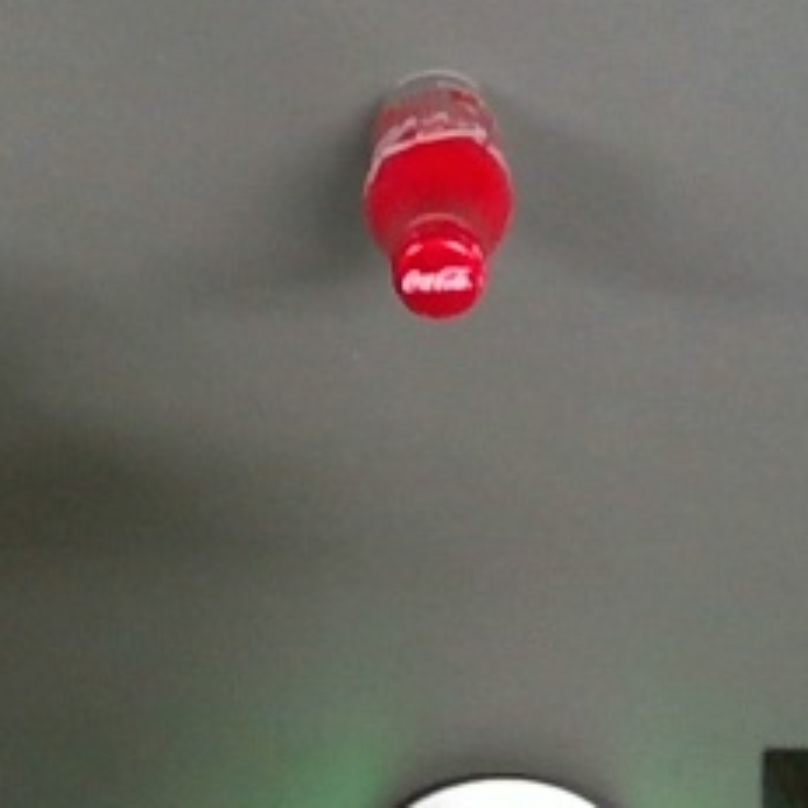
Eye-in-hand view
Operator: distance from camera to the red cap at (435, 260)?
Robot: It's about 39.7 cm away.
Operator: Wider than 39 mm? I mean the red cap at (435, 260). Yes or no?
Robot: no
